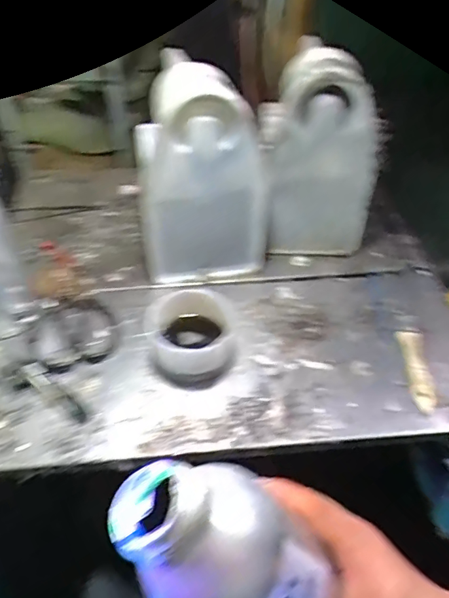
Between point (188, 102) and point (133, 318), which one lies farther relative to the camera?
point (133, 318)

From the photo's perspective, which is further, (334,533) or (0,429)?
(0,429)

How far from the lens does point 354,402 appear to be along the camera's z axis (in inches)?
21.26

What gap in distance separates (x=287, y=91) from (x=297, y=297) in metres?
0.260

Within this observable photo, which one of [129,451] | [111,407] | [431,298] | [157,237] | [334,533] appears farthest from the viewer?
[431,298]

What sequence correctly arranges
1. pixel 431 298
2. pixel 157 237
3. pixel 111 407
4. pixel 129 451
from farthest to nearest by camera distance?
pixel 431 298 → pixel 157 237 → pixel 111 407 → pixel 129 451

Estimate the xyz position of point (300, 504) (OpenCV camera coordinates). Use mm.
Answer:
(52, 140, 327)

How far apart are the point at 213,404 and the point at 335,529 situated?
252 millimetres

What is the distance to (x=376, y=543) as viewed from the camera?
33.4cm

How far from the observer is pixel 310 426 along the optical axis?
0.513m

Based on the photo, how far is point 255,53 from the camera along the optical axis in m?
1.081

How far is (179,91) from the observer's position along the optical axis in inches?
20.30

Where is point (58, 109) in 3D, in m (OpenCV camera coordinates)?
(-0.329, -0.376, 0.949)

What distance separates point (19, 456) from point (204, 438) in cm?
18.8

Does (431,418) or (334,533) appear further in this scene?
(431,418)

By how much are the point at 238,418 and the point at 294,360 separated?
10.6cm

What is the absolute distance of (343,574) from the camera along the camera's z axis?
310 mm

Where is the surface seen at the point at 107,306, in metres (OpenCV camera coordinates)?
(-0.148, 0.009, 0.602)

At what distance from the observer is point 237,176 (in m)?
0.568

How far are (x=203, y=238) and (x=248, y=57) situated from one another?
69.4 cm

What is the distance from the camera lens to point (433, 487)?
22.26 inches

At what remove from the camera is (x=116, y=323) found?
0.597 meters

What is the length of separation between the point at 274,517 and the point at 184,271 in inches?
15.96
